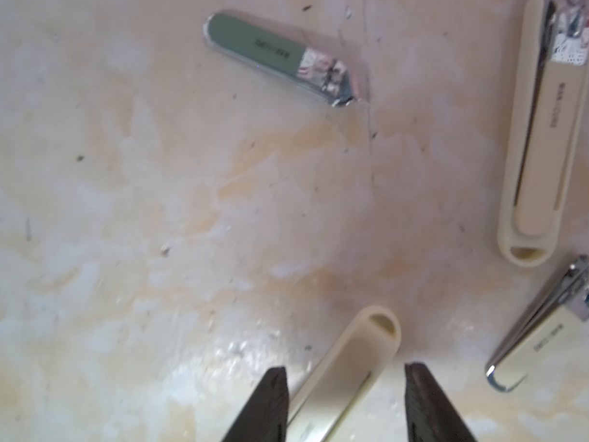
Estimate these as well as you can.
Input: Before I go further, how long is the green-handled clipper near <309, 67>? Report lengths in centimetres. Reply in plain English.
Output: The longest visible dimension of the green-handled clipper near <309, 67> is 6 centimeters.
